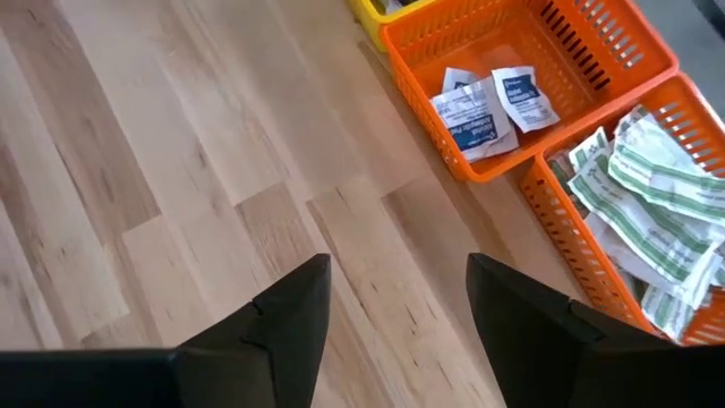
Would a small pan to the left move the orange tray seen at (593, 47) closer to the edge of the picture? yes
Sorting detections by x descending, would the green-and-white strip packet seen at (668, 312) come after or before an object sitting exactly at the image centre? before
